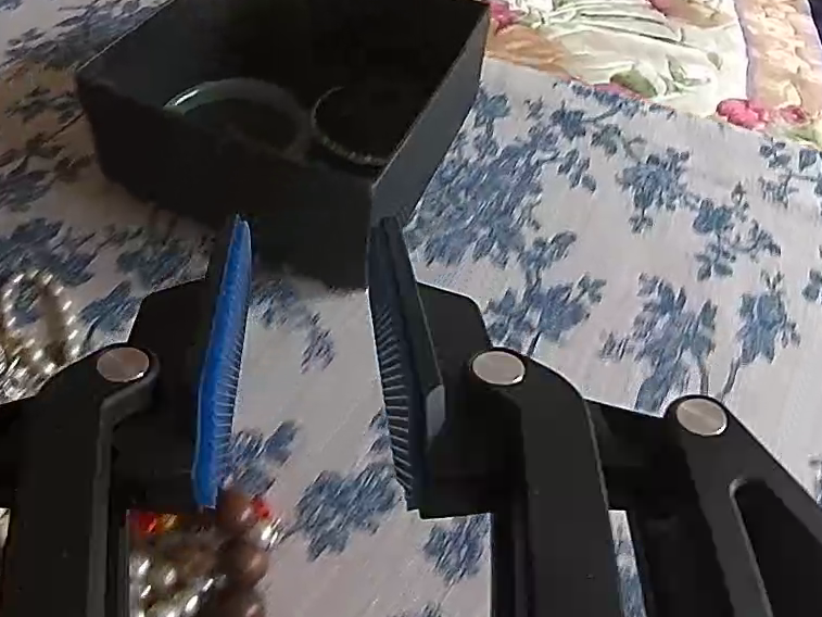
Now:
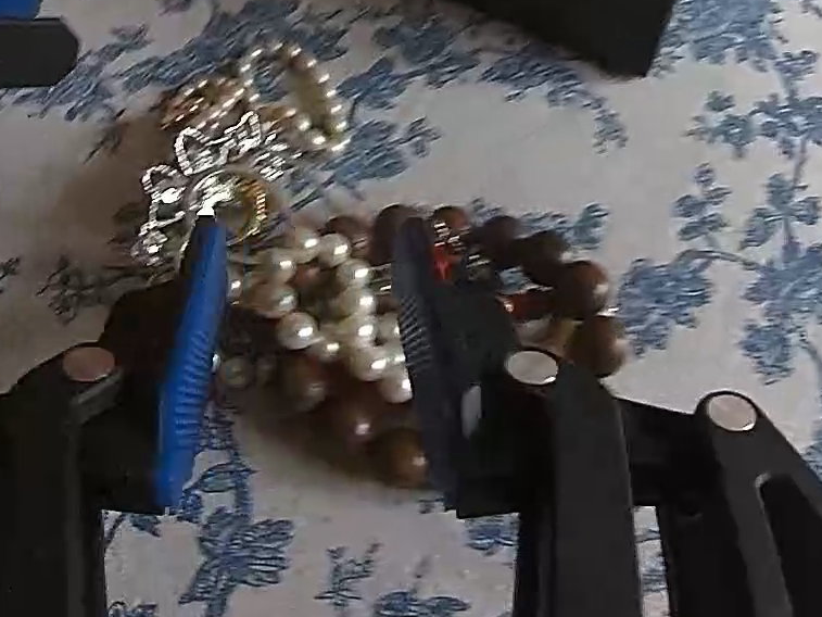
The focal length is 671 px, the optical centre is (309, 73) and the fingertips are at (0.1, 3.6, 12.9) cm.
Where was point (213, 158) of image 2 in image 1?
out of view
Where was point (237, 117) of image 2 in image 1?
out of view
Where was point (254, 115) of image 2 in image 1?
[0, 345]
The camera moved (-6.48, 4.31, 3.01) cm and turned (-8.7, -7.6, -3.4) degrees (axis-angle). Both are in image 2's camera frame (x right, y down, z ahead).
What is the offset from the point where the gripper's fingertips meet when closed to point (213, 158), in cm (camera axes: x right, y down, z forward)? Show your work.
Match in image 1: out of view, so can't triangulate
Depth by eye: about 17.6 cm
Right of the camera = (x - centre x) * depth / focal length = (213 - 309) * 17.6 / 671 = -2.5 cm
Down from the camera = (y - centre y) * depth / focal length = (158 - 73) * 17.6 / 671 = 2.2 cm
Offset = (right, down, depth) - fingertips = (-2.5, 2.2, 17.6) - (0.1, 3.6, 12.9) = (-2.6, -1.4, 4.7) cm
Between the fingers? no
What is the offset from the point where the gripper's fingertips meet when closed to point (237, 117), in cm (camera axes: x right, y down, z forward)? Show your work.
Match in image 1: out of view, so can't triangulate
Depth by eye: about 19.1 cm
Right of the camera = (x - centre x) * depth / focal length = (237 - 309) * 19.1 / 671 = -2.0 cm
Down from the camera = (y - centre y) * depth / focal length = (117 - 73) * 19.1 / 671 = 1.3 cm
Offset = (right, down, depth) - fingertips = (-2.0, 1.3, 19.1) - (0.1, 3.6, 12.9) = (-2.1, -2.3, 6.2) cm
Between the fingers? no
